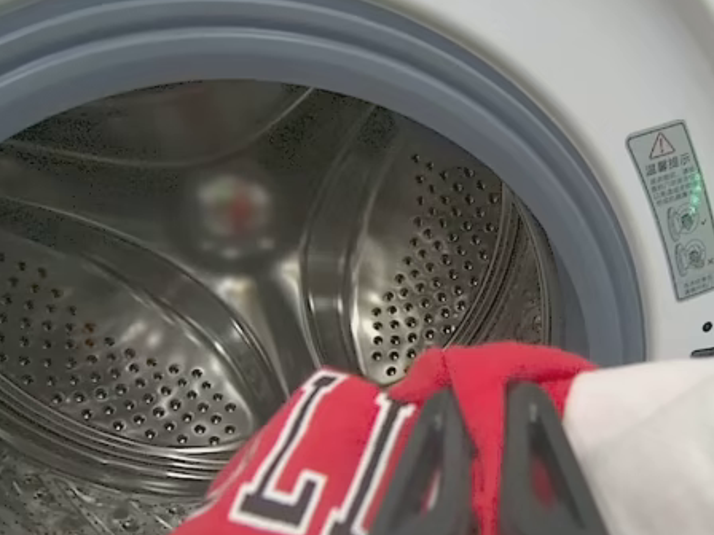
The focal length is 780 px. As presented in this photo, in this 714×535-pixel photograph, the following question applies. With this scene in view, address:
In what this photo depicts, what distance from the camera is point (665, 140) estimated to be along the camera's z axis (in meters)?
0.283

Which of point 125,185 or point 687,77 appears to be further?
point 125,185

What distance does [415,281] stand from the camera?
0.645 meters

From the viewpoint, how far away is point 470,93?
10.37 inches

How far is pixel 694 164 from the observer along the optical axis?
0.947 feet

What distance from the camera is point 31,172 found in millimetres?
561

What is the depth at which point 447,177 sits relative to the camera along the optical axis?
0.604 meters

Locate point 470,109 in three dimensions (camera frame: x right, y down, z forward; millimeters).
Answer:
(39, -54, 263)

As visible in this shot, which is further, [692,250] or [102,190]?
[102,190]

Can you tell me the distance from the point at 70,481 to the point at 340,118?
0.324m

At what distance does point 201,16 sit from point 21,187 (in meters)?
0.365

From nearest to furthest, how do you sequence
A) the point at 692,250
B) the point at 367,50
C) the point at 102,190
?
the point at 367,50
the point at 692,250
the point at 102,190

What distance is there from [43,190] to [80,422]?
0.585ft

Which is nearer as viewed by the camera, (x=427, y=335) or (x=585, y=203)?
(x=585, y=203)

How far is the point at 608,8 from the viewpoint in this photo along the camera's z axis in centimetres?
25.9

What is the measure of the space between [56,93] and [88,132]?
32.0 cm

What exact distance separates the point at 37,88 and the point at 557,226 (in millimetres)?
175

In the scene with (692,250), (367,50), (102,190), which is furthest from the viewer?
(102,190)

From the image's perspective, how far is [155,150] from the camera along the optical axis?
566mm

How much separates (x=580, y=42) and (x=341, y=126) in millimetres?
326

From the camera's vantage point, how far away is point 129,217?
58.5 centimetres

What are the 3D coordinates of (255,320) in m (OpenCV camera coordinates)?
(-0.076, 0.042, 0.632)

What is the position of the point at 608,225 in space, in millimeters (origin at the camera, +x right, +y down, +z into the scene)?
(96, -16, 290)
